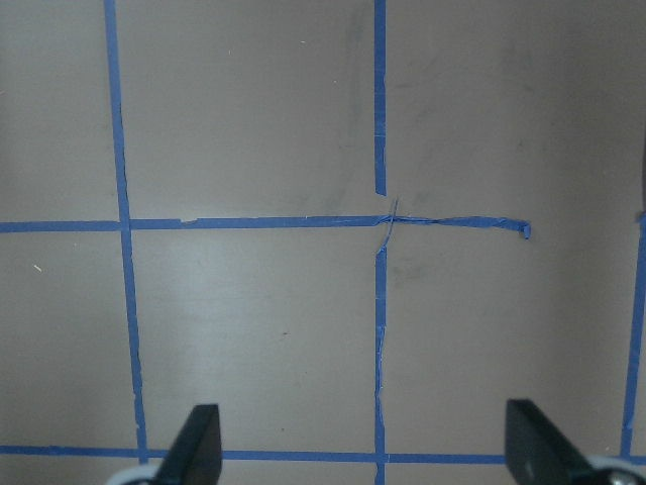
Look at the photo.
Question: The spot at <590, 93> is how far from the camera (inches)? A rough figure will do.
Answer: 16

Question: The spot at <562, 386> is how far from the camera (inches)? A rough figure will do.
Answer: 18

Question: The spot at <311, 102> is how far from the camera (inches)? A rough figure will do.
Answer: 17

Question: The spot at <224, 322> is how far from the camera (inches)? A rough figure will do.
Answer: 18

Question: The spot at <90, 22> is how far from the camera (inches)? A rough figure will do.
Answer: 17

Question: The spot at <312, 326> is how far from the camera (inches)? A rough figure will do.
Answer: 18

